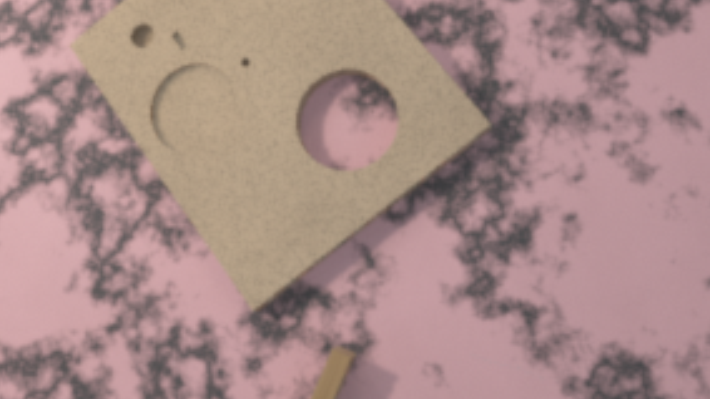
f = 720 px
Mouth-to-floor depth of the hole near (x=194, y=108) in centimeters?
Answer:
About 0.3 centimeters.
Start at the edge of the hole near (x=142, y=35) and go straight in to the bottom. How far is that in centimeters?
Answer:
About 0.6 centimeters.
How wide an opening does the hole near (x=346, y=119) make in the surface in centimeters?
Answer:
About 5.3 centimeters.
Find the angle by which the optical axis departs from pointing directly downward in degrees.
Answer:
About 11°.
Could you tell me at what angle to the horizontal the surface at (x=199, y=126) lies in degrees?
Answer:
About 0°.
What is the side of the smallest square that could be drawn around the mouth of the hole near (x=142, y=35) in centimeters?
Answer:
About 1.4 centimeters.
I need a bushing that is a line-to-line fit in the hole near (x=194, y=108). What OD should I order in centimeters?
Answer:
About 5.1 centimeters.
